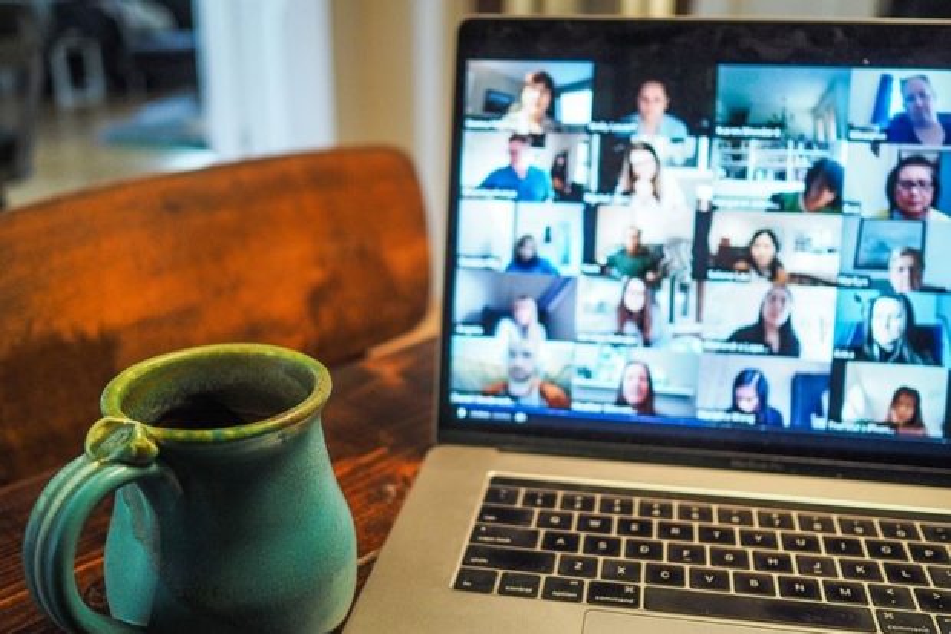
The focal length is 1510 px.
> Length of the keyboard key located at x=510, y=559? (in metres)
Estimated 0.040 m.
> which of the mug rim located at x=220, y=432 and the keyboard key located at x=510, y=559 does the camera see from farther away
That would be the keyboard key.
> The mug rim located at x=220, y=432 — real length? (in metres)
Somewhere around 0.090 m.
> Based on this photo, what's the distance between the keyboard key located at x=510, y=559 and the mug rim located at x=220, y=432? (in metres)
Close to 0.169 m.
